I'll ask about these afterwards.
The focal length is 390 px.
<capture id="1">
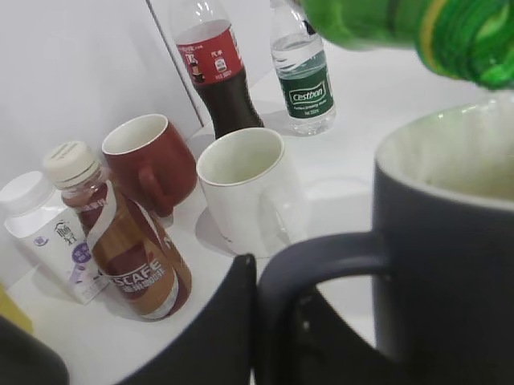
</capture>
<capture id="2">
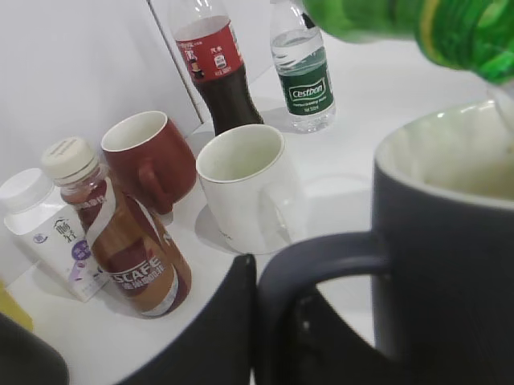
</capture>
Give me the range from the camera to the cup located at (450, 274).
80 mm.

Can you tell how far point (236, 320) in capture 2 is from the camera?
82 mm.

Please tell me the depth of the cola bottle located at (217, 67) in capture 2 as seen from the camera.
412 mm.

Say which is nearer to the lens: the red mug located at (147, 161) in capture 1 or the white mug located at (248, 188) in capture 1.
The white mug.

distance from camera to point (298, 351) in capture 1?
71 mm.

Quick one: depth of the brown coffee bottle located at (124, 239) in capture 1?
291 mm.

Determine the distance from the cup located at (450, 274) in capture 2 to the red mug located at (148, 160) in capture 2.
370 mm.

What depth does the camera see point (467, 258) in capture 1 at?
77 mm.

